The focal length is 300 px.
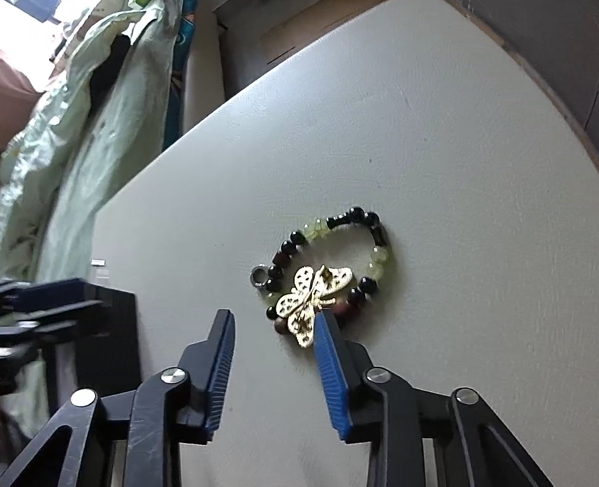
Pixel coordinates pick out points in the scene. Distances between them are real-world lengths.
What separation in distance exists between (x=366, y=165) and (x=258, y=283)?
83mm

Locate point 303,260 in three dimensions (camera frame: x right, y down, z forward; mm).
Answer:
(2, 8, 152)

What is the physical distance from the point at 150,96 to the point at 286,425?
628mm

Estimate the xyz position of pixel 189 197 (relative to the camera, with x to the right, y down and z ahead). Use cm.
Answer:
(-8.3, -3.5, 21.9)

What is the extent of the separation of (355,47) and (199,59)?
0.839 meters

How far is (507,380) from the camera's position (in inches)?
3.40

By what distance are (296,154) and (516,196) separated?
0.395 feet

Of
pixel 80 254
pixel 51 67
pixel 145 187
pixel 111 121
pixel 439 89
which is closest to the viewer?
pixel 439 89

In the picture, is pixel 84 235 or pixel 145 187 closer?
pixel 145 187

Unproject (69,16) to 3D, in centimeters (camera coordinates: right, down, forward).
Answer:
(-150.7, -156.6, 116.1)

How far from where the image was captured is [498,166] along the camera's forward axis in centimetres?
10.8

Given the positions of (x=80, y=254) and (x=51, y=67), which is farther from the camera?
(x=51, y=67)

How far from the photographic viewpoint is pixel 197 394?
70mm

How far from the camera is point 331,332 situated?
97mm

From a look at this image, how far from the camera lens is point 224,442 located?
0.471 ft

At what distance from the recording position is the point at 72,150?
53.7 centimetres

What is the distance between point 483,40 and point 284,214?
158mm

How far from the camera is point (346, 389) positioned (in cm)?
7.2

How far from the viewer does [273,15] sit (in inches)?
41.76

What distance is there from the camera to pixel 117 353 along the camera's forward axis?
0.618 ft

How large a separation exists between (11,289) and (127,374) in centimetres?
10.8

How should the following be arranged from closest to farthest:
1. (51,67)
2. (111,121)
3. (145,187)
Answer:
(145,187) < (111,121) < (51,67)

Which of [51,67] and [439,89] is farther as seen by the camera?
[51,67]
